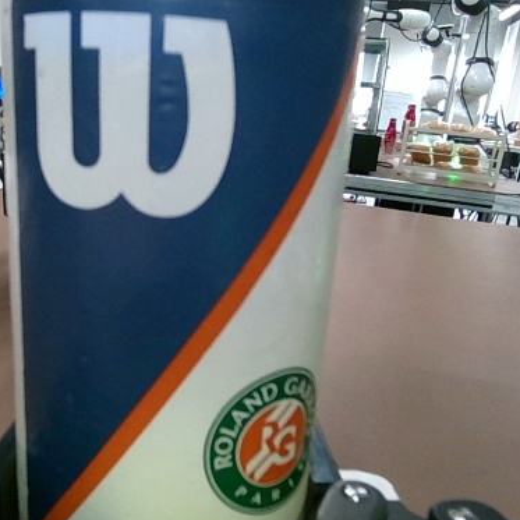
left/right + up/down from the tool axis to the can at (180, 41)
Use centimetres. right: 0.8 centimetres and up: 9.8 centimetres
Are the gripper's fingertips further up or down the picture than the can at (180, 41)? down
